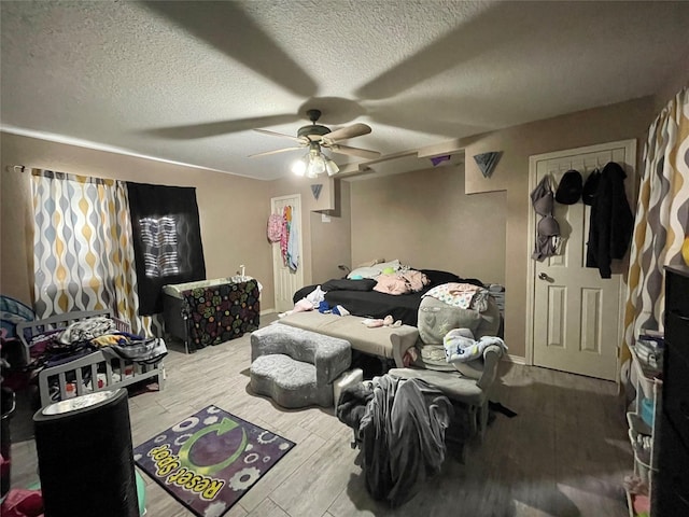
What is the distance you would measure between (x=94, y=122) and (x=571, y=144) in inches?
169

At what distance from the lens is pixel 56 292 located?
295 centimetres

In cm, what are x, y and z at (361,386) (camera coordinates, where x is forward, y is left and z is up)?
(163, -10, -74)

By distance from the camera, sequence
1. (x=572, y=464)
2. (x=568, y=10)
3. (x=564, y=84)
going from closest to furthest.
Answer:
(x=568, y=10) → (x=572, y=464) → (x=564, y=84)

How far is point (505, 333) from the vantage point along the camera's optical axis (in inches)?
118

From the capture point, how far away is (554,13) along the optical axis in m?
1.40

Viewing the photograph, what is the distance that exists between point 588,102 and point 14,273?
5.45 m

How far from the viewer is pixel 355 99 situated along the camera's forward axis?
2203 mm

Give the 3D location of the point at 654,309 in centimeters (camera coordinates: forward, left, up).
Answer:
(176, -193, -32)

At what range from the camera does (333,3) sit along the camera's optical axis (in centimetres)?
131

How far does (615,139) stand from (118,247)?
5161 mm

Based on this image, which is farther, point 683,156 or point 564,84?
point 564,84

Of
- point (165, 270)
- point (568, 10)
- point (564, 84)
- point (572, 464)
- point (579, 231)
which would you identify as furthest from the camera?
point (165, 270)

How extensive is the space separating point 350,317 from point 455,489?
5.91 feet

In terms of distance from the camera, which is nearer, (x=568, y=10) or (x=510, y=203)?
(x=568, y=10)

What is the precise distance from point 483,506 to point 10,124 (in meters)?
4.51

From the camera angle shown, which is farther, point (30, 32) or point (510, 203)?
point (510, 203)

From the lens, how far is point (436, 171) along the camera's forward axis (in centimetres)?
446

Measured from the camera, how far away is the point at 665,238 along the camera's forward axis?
1678mm

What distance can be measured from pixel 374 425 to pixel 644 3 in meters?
2.45

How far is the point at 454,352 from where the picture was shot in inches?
75.2

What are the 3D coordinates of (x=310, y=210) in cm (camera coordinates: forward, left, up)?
(468, 56, 80)

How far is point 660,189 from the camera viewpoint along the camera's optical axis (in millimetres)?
1759
